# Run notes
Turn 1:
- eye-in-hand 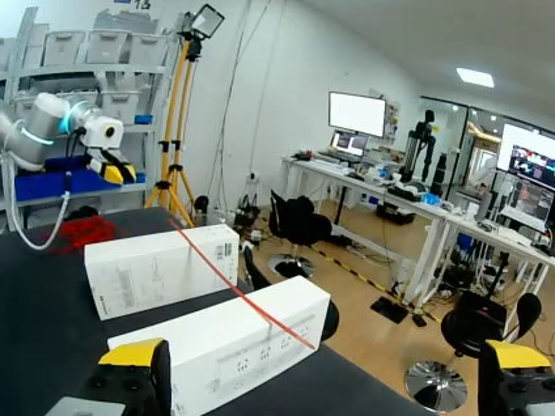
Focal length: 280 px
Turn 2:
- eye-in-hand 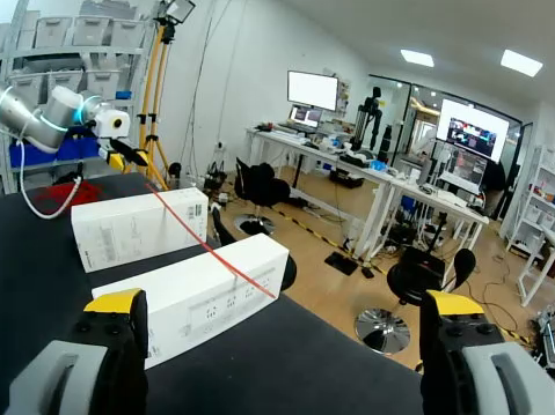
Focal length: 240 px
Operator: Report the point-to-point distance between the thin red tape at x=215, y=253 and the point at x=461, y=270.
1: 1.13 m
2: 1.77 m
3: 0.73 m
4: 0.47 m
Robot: 1
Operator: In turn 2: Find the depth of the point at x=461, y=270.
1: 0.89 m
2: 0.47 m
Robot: 1
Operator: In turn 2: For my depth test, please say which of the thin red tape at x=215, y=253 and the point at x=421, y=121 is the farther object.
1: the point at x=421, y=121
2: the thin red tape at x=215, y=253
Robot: 1
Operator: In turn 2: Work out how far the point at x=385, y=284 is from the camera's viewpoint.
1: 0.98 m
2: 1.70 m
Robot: 2
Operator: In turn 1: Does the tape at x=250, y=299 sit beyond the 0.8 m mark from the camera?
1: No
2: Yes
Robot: 1
